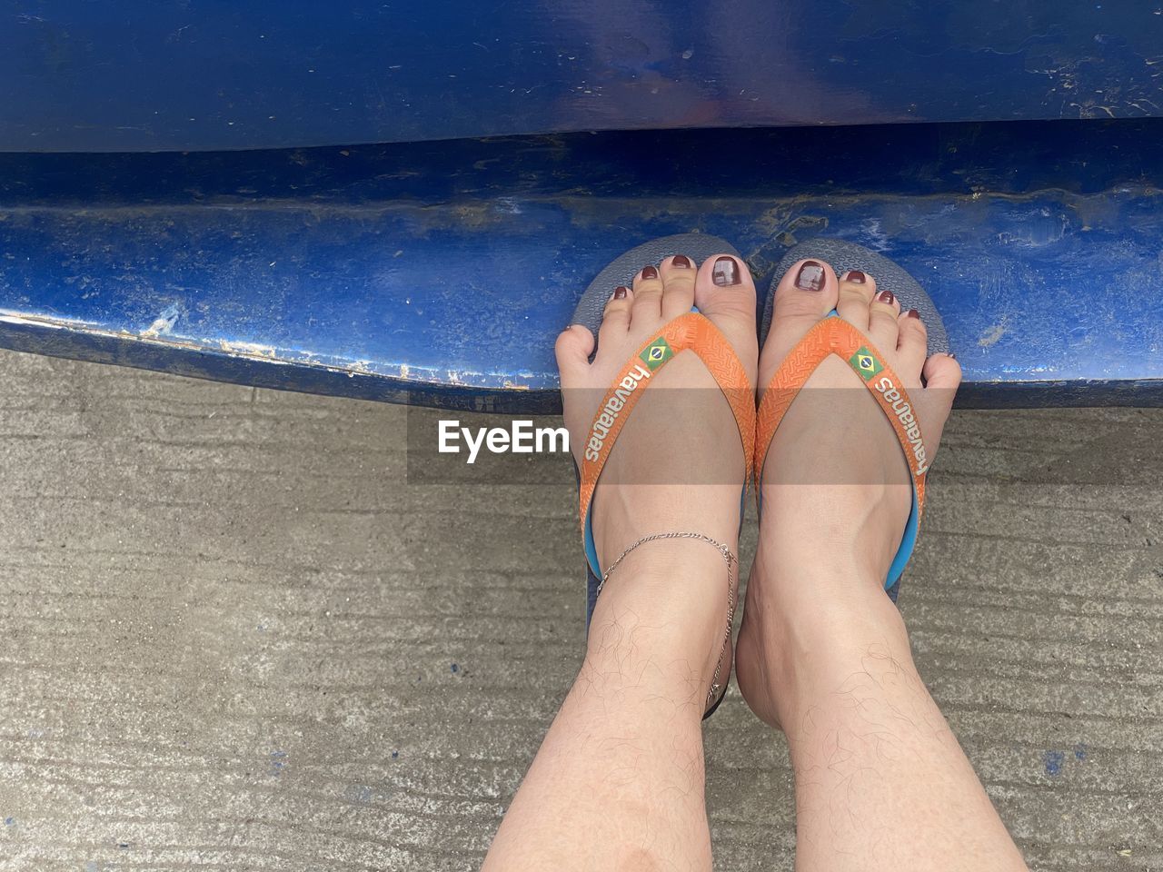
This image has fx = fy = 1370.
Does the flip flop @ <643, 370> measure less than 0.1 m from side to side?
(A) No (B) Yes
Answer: B
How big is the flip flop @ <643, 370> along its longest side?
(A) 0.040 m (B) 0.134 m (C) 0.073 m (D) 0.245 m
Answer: D
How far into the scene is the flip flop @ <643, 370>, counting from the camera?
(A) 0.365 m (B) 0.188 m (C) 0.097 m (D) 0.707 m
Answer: D
